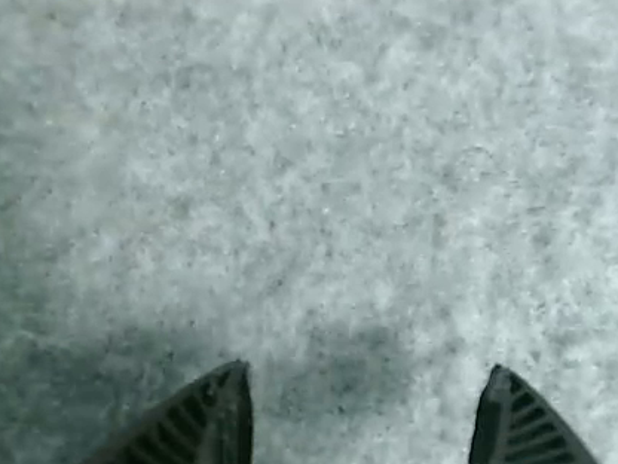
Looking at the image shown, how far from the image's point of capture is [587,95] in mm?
167

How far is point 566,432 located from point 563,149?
0.262 feet

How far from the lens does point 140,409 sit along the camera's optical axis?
0.141m

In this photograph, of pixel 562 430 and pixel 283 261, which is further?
pixel 283 261

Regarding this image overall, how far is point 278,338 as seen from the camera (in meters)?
0.147

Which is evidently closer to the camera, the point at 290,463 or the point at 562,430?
the point at 562,430

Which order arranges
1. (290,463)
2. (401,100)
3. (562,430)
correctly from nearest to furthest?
(562,430) → (290,463) → (401,100)

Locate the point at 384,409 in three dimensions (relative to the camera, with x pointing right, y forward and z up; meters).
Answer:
(0.016, 0.144, -0.039)

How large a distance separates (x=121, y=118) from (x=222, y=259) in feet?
0.137

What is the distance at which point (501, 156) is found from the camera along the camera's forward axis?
16.1 centimetres

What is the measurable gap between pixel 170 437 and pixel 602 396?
98 millimetres

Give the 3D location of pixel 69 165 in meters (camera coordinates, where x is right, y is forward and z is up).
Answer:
(-0.055, 0.154, 0.015)

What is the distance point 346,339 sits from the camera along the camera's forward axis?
0.148m

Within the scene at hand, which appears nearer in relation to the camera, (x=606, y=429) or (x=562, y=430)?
(x=562, y=430)

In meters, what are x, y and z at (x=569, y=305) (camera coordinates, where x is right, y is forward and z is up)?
(0.059, 0.153, -0.017)

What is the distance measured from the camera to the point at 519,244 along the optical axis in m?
0.156

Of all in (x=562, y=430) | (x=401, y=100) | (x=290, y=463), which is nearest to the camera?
(x=562, y=430)

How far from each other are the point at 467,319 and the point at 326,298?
3.2cm

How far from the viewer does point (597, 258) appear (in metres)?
0.156

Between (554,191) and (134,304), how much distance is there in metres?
0.101

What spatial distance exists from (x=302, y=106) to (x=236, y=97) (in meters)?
0.016

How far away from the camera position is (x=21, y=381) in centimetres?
14.1

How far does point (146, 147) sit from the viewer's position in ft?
0.514
